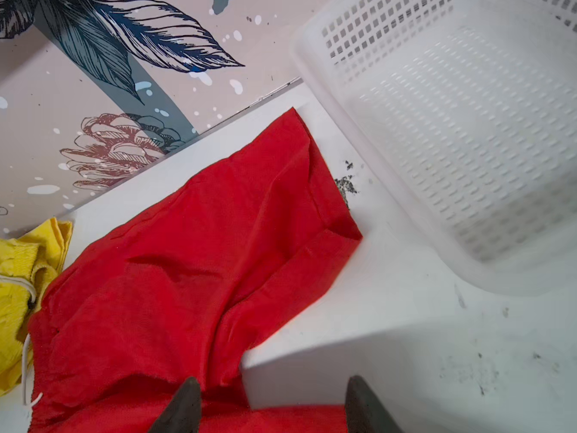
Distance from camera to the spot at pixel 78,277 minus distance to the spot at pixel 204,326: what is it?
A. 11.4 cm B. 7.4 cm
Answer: A.
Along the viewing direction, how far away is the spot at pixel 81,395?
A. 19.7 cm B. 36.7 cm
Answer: B.
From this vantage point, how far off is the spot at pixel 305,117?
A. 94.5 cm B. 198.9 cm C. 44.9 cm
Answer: C.
